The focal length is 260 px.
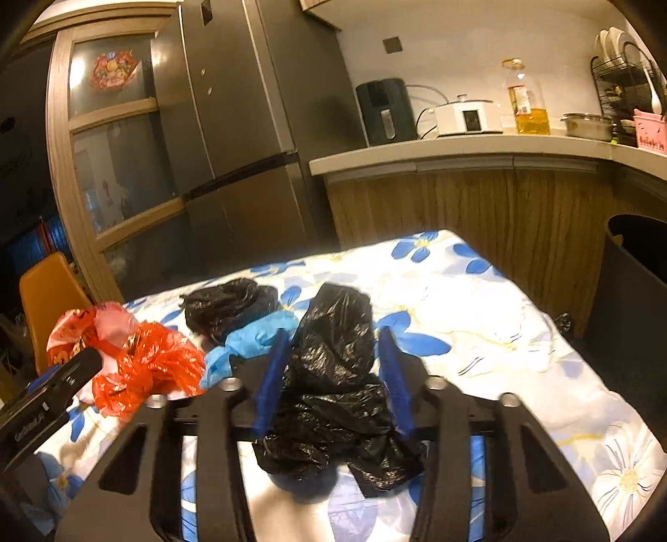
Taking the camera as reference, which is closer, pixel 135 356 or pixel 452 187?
pixel 135 356

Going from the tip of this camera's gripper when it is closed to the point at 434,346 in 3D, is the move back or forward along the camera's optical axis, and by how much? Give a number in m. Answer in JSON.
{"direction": "forward", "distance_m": 0.063}

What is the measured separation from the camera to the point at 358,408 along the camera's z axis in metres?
0.106

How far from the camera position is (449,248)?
343 mm

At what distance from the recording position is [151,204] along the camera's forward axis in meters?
1.022

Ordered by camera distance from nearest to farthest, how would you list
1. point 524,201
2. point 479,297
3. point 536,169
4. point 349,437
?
point 349,437, point 479,297, point 536,169, point 524,201

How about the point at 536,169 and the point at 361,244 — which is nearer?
the point at 536,169

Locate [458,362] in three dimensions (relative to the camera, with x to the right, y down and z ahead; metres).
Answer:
(0.094, 0.067, 0.167)

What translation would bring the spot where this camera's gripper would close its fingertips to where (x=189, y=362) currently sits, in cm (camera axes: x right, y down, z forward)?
(-11.9, 3.8, 5.1)

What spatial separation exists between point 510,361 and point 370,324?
4.80 inches

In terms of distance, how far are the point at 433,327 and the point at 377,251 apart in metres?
0.204

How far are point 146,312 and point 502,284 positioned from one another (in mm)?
545

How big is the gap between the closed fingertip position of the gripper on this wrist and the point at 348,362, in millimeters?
16

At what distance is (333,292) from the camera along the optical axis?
139mm

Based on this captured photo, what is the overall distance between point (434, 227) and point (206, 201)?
2.970 ft

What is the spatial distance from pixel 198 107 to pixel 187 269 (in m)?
0.814

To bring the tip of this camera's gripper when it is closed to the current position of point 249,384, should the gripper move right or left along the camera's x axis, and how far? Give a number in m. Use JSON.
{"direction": "left", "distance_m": 0.029}

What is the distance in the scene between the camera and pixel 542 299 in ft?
2.112

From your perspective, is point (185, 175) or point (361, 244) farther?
point (185, 175)

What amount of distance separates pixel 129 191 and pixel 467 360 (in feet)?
4.539

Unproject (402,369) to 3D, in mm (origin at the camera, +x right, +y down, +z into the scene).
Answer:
(25, 35, 86)

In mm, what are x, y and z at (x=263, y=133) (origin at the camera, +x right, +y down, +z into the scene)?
(-212, -433, 697)

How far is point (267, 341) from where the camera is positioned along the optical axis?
194 mm

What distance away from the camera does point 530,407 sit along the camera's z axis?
10.8 cm

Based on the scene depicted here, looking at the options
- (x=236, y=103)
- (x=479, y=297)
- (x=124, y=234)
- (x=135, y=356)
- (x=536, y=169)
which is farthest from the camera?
(x=124, y=234)

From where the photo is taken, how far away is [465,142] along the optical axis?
0.558m

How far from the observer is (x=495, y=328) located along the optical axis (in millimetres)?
190
